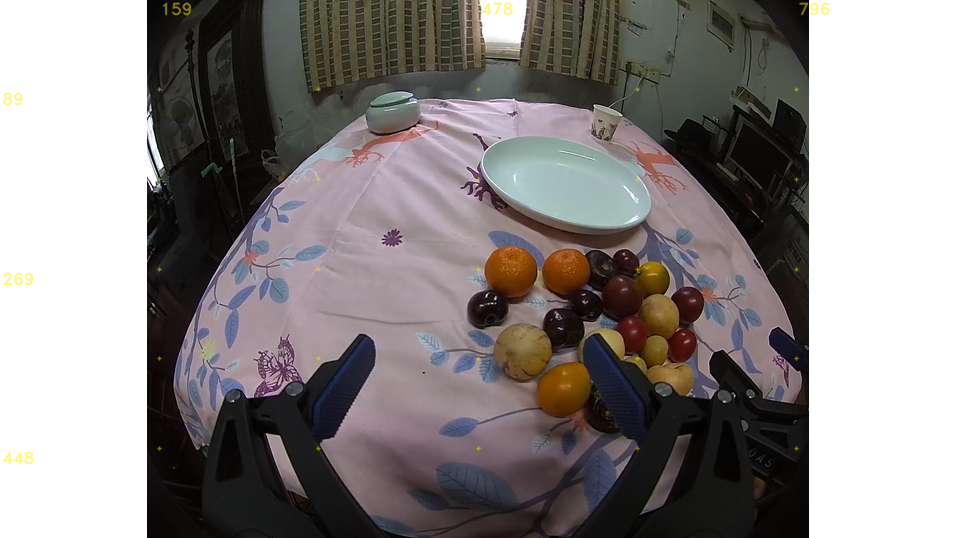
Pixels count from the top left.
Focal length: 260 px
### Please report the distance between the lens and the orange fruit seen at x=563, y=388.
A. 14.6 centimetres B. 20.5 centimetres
A

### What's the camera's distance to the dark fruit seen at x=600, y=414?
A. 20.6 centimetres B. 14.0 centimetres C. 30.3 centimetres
B

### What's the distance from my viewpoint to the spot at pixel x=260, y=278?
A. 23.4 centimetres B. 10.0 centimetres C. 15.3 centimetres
A

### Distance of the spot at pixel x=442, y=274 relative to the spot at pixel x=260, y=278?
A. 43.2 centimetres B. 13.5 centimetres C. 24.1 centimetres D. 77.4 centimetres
C

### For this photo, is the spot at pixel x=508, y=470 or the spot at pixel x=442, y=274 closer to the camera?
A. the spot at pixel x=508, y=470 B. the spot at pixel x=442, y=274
A

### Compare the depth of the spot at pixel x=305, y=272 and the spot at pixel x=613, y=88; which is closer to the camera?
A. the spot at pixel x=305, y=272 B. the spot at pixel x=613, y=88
A

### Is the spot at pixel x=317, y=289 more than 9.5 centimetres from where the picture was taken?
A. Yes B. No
A

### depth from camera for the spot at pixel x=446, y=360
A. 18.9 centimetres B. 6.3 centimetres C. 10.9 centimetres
A

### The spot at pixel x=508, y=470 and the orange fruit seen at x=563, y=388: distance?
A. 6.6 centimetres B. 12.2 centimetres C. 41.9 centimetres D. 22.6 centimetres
A

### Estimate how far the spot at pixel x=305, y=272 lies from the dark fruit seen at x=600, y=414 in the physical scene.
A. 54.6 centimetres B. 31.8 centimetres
B

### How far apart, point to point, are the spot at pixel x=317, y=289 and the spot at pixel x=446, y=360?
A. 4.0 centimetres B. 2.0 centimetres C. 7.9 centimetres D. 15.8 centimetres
D

